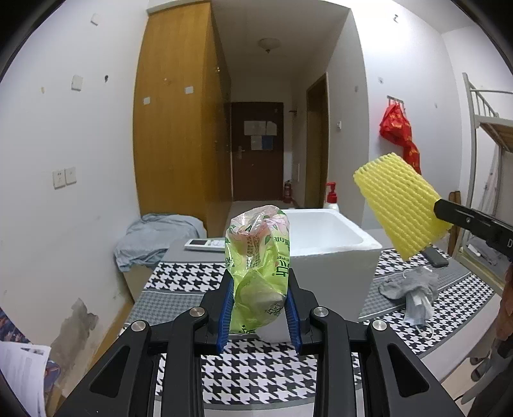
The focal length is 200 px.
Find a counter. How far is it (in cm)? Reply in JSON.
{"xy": [263, 372], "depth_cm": 21.8}
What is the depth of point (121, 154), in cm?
111.9
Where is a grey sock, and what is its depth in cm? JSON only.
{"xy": [407, 284], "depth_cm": 30.0}
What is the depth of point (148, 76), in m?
1.067
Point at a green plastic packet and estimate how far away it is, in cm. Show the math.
Location: (256, 266)
Edges: (227, 270), (288, 269)
Apparent size = √((288 − 227)² + (270 − 269)²) = 61 px
Real size ≈ 3.6 cm
Depth = focal length × real size / apparent size = 200 × 3.6 / 61 = 11.8 cm
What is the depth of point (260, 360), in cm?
23.9
